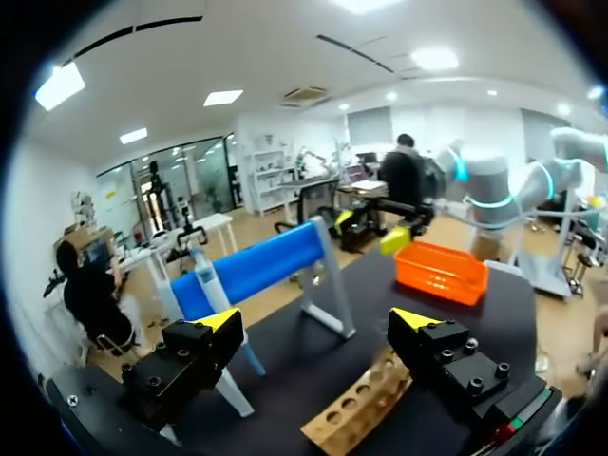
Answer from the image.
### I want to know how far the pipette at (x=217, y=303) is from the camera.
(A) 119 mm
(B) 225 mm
(B)

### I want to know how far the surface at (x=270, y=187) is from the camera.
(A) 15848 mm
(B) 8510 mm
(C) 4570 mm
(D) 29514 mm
(C)

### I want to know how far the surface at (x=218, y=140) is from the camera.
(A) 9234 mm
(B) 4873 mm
(B)

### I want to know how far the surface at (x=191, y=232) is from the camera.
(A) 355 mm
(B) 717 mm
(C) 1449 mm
(C)

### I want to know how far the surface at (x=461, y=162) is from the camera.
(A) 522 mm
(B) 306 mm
(B)

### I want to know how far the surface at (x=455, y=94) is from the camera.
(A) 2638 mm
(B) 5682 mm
(A)

